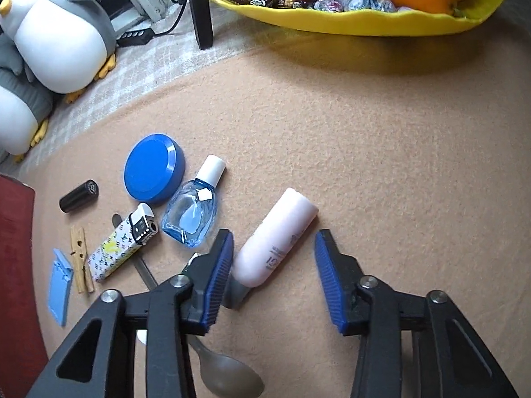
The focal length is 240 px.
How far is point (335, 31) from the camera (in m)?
0.141
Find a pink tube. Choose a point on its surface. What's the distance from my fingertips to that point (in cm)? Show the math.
Where the fingertips would meet: at (275, 240), depth ≈ 12.9 cm
Pink tube: at (276, 238), depth ≈ 11.4 cm
Forward = object depth − fingertip depth = 11.4 − 12.9 = -1.5 cm
Right of the fingertips ≈ 0.0 cm
Down from the fingertips ≈ -0.5 cm
Total distance = √(forward² + right² + down²) = √((-1.5)² + 0.0² + (-0.5)²) = 1.6 cm
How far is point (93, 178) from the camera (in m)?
0.181
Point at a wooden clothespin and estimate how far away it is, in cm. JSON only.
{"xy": [81, 259], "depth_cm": 14.8}
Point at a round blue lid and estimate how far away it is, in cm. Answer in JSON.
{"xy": [155, 171], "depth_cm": 14.9}
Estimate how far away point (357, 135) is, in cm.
14.2
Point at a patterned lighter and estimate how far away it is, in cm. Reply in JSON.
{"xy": [123, 241], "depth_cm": 13.6}
